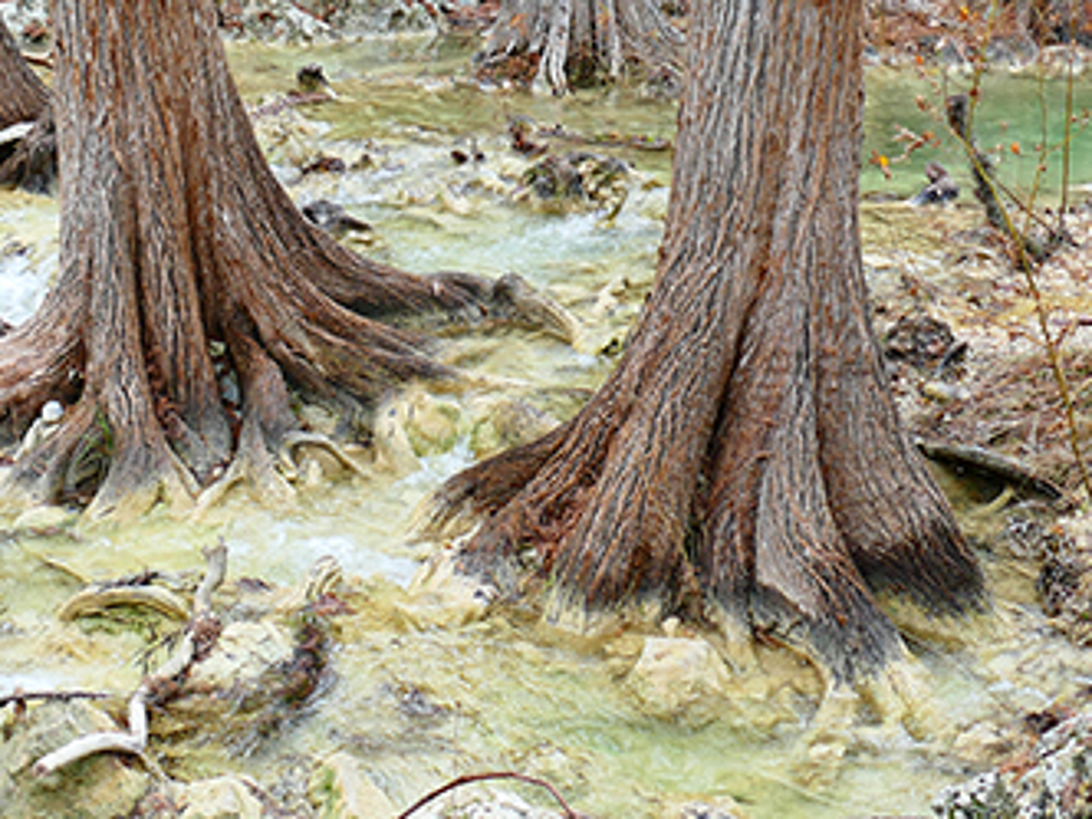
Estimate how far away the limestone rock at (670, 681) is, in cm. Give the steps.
Edges: (624, 678), (731, 677)
Real size: about 31.1 cm
Size in pixels = sqrt((731 - 624)^2 + (678 - 677)^2) = 107 px
Focal length: about 1460 px
Depth = focal length * real size / size in pixels = 1460 * 31.1 / 107 = 424.4 cm
